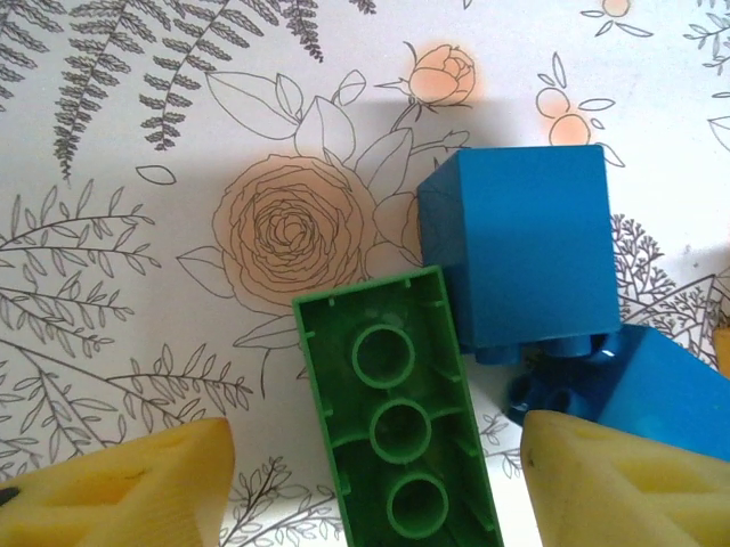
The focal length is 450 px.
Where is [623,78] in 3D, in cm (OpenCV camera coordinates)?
(7.3, -5.7, 12.7)

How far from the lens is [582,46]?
12.5 cm

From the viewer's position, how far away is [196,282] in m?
0.11

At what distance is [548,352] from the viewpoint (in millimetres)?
94

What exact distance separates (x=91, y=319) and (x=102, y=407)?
0.02m

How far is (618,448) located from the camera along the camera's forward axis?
7.3 centimetres

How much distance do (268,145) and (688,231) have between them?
121 mm

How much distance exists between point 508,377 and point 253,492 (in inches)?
2.76

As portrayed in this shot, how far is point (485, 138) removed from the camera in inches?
4.71

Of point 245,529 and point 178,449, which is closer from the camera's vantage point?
point 178,449

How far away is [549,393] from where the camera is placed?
0.10 m

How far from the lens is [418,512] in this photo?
9.6 cm

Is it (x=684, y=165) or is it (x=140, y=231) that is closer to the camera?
(x=140, y=231)

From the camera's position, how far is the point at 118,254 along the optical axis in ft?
0.34

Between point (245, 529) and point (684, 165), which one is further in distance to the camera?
point (684, 165)

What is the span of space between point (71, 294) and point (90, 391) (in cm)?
2.3

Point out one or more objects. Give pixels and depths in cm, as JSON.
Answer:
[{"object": "green lego", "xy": [394, 439], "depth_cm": 9.7}]

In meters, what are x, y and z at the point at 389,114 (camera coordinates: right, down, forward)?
(0.005, -0.042, 0.116)
